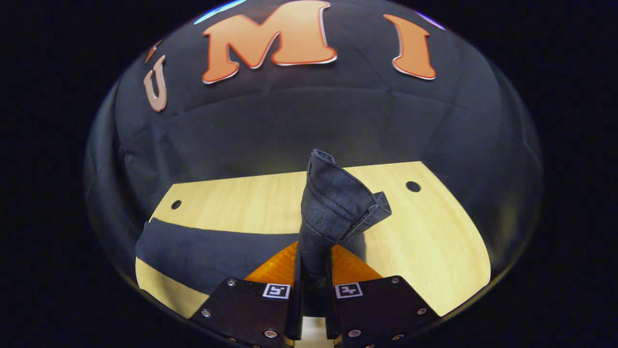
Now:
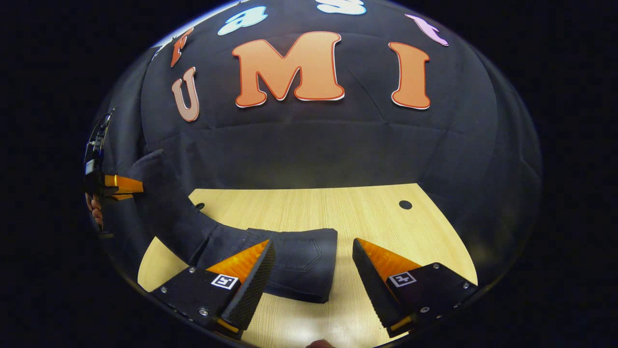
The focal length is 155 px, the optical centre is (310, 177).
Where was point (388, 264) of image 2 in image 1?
on the gripper
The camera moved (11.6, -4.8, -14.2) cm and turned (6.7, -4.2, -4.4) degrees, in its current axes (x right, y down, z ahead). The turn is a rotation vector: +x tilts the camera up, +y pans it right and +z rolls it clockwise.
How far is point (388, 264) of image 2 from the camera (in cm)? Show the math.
In image 1: it moves with the camera, so can't triangulate
Estimated depth ≈ 8.9 cm
